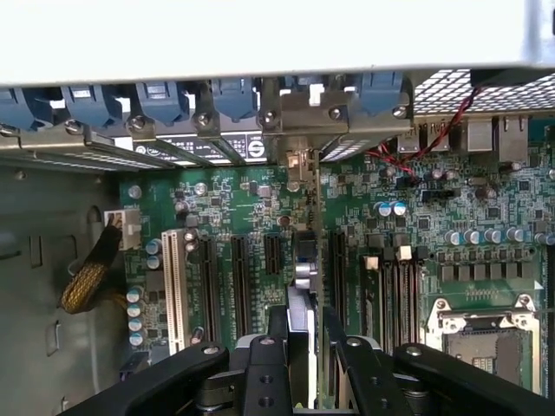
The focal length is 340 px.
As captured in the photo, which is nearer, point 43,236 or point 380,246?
point 43,236

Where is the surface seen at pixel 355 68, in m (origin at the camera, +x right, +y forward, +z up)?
(0.015, 0.065, 0.028)

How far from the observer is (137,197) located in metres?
0.216

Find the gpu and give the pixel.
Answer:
(300, 286)

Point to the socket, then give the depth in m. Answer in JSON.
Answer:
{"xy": [486, 338], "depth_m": 0.220}

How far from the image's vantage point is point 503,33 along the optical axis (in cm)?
6.5

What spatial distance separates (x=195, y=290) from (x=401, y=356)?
14.9 centimetres

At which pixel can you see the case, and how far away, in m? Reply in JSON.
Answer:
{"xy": [43, 260], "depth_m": 0.155}

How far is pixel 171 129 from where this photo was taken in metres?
0.107

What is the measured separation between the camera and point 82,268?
0.153 meters

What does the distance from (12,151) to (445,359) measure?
5.79 inches

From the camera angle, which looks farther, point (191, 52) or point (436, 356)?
point (436, 356)

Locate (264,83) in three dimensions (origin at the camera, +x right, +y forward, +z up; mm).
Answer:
(-4, 102, 39)

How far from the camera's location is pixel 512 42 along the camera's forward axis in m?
0.065

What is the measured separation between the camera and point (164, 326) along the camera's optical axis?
0.719ft

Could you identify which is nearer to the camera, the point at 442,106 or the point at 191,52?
the point at 191,52

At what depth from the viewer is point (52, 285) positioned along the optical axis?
0.160 m

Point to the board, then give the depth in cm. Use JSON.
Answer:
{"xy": [234, 195], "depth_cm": 21.6}

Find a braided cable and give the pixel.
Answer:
(87, 278)

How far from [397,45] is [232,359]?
3.67 inches

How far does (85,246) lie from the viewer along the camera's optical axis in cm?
18.9

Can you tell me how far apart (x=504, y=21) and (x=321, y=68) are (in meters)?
0.036
